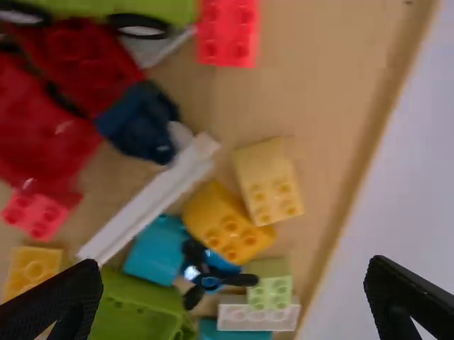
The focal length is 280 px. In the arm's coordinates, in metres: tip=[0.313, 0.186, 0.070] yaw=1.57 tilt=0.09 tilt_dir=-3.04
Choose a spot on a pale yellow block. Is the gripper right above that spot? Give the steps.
Pale yellow block: pixel (269, 180)
Going straight down, the gripper lands at: (235, 183)
Error right in the picture: about 0.021 m
Error up in the picture: about 0.002 m
Picture right, in the arm's axes = (cos(yaw), sin(yaw)) = (cos(1.57), sin(1.57)) = (0.001, 1.000)
Picture up, in the arm's axes = (-sin(yaw), cos(yaw)) = (-1.000, 0.001)
Move = error right * picture right + error up * picture up = 0.021 * (0.001, 1.000) + 0.002 * (-1.000, 0.001) = (-0.002, 0.021) m
New position = tip + move = (0.313, 0.186) + (-0.002, 0.021) = (0.311, 0.207) m
Distance to move = sqrt((-0.002)^2 + 0.021^2) = 0.021 m
Lined up (within 0.02 m)? 0.021 >= 0.02, so no
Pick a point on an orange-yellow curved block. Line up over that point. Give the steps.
Orange-yellow curved block: pixel (226, 222)
Going straight down, the gripper lands at: (235, 183)
Error right in the picture: about -0.006 m
Error up in the picture: about -0.026 m
Picture right, in the arm's axes = (cos(yaw), sin(yaw)) = (cos(1.57), sin(1.57)) = (0.001, 1.000)
Picture up, in the arm's axes = (-sin(yaw), cos(yaw)) = (-1.000, 0.001)
Move = error right * picture right + error up * picture up = -0.006 * (0.001, 1.000) + (-0.026) * (-1.000, 0.001) = (0.026, -0.006) m
New position = tip + move = (0.313, 0.186) + (0.026, -0.006) = (0.339, 0.180) m
Distance to move = sqrt(0.026^2 + (-0.006)^2) = 0.027 m
Lined up already (within 0.02 m)? 0.027 >= 0.02, so no
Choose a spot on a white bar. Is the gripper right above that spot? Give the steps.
White bar: pixel (148, 199)
Going straight down, the gripper lands at: (235, 183)
Error right in the picture: about -0.045 m
Error up in the picture: about 0.002 m
Picture right, in the arm's axes = (cos(yaw), sin(yaw)) = (cos(1.57), sin(1.57)) = (0.001, 1.000)
Picture up, in the arm's axes = (-sin(yaw), cos(yaw)) = (-1.000, 0.001)
Move = error right * picture right + error up * picture up = -0.045 * (0.001, 1.000) + 0.002 * (-1.000, 0.001) = (-0.002, -0.045) m
New position = tip + move = (0.313, 0.186) + (-0.002, -0.045) = (0.311, 0.141) m
Distance to move = sqrt((-0.002)^2 + (-0.045)^2) = 0.045 m
Lined up (within 0.02 m)? 0.045 >= 0.02, so no
